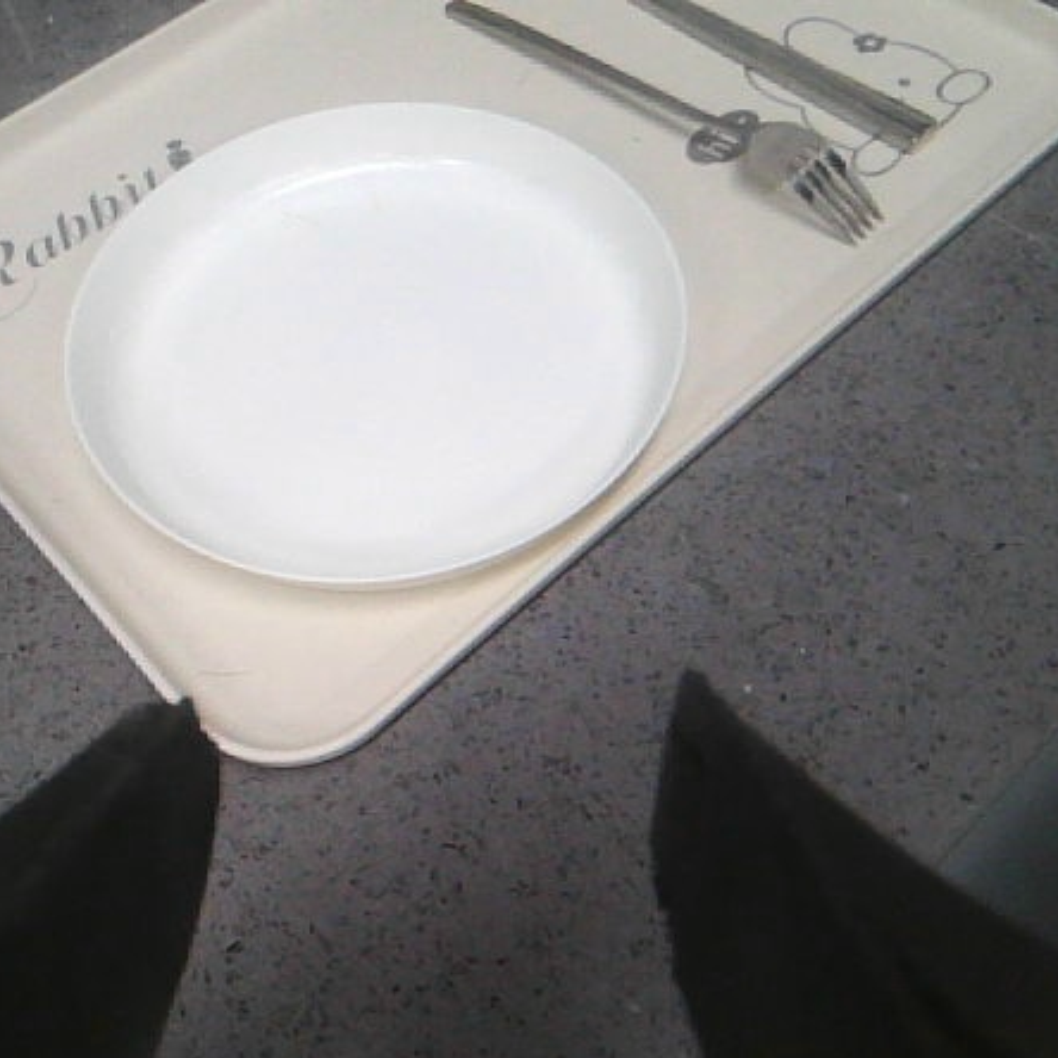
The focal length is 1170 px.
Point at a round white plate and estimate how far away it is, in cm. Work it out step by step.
Location: (372, 346)
Endpoints: (67, 345), (682, 345)
Apparent size = 682 − 67 = 615 px
Physical size ≈ 18.2 cm
Depth = focal length × physical size / apparent size = 1170 × 18.2 / 615 = 34.6 cm
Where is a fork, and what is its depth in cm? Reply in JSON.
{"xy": [792, 160], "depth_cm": 37.7}
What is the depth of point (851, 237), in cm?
37.3
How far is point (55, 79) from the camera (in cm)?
45.4
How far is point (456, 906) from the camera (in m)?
0.275
